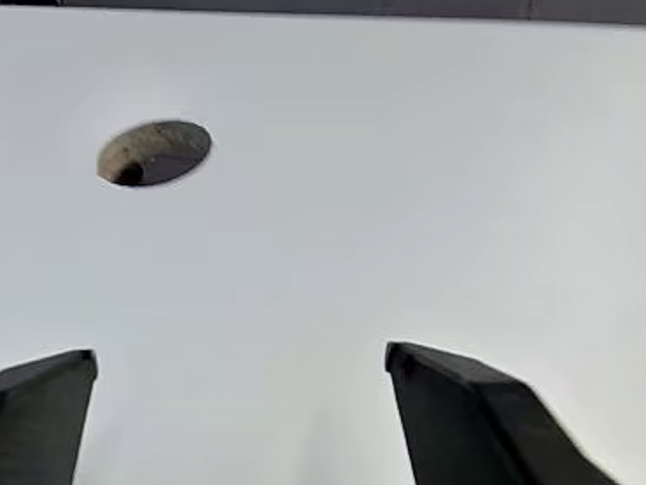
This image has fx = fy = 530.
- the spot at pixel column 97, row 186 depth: 10.4 inches
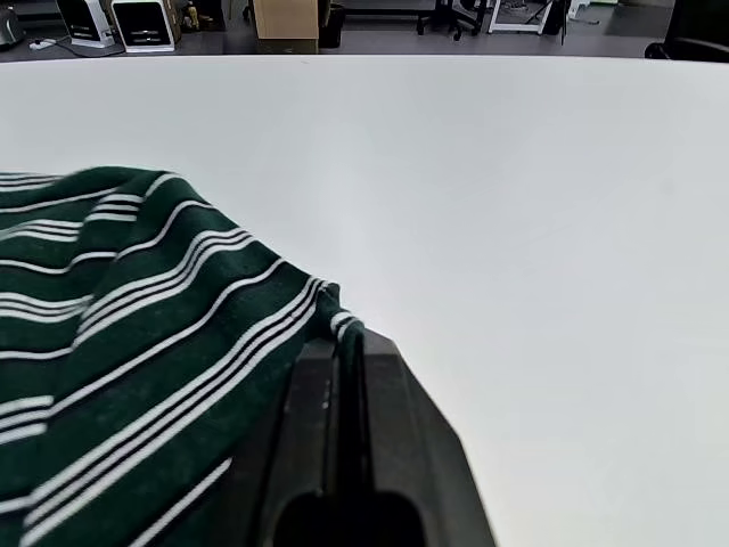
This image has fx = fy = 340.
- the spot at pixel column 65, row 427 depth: 3.9 inches
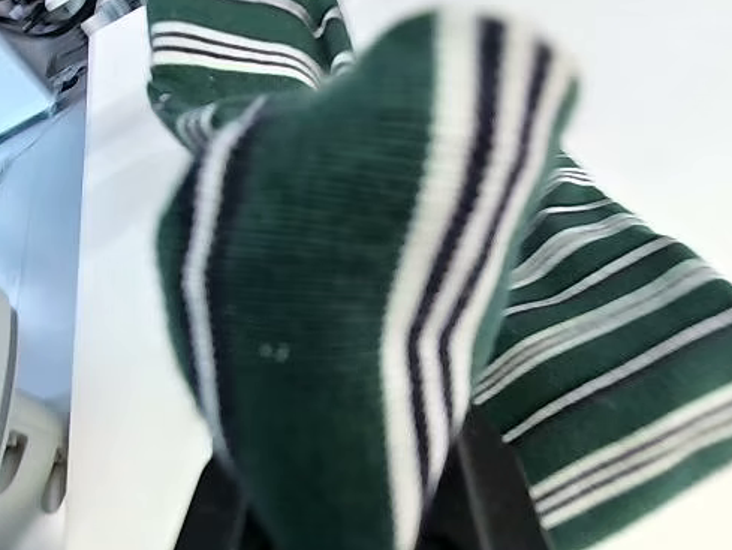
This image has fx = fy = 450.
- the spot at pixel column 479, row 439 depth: 2.6 inches
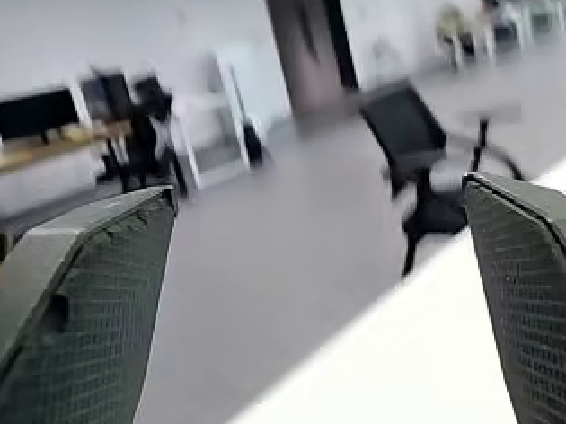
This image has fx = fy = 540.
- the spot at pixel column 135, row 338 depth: 3.3 inches
